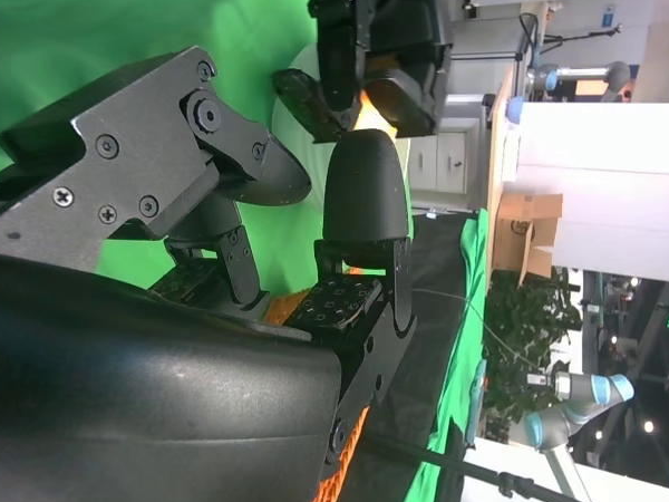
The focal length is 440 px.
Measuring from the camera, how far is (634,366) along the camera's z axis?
17.295ft

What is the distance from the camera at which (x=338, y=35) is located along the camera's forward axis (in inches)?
9.10

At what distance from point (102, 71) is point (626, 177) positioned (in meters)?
2.442

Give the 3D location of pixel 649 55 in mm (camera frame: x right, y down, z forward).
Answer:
(2885, -1795, 3864)

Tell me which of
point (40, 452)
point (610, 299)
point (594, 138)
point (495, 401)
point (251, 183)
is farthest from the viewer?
point (610, 299)

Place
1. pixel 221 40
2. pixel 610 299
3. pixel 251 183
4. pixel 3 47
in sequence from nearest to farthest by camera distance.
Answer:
pixel 251 183, pixel 3 47, pixel 221 40, pixel 610 299

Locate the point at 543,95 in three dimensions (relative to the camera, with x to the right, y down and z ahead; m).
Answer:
(1.234, -0.919, 2.514)

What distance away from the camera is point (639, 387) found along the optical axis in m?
5.121

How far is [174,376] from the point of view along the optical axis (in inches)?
3.12

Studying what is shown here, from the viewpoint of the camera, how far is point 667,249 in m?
2.268

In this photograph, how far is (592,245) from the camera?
2404mm

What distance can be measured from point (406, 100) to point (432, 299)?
0.976 meters

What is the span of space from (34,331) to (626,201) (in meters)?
2.623

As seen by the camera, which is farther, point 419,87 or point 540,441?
point 540,441

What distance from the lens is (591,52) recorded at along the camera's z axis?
392.6cm

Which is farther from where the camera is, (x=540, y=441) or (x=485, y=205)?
(x=485, y=205)

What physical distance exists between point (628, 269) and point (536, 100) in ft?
3.650

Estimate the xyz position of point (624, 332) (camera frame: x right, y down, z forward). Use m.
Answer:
(3.692, 1.042, 5.341)

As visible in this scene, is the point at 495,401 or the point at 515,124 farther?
the point at 495,401

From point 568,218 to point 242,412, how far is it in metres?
2.611

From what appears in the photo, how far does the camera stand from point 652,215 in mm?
2169

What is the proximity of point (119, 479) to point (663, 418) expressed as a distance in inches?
256.64

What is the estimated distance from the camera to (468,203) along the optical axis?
87.21 inches
